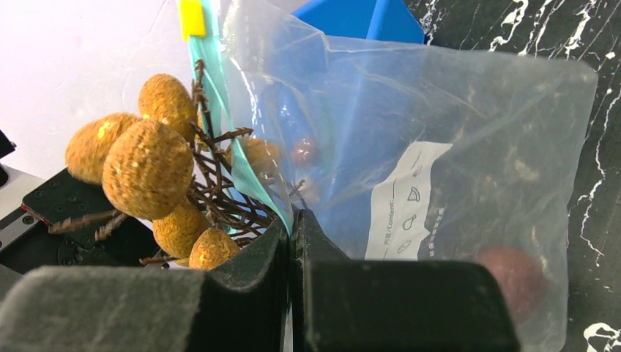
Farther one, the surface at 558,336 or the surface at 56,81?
the surface at 56,81

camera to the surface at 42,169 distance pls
about 53.1 centimetres

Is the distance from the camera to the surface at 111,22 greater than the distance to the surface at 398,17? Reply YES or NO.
YES

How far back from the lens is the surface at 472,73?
about 39.4 centimetres

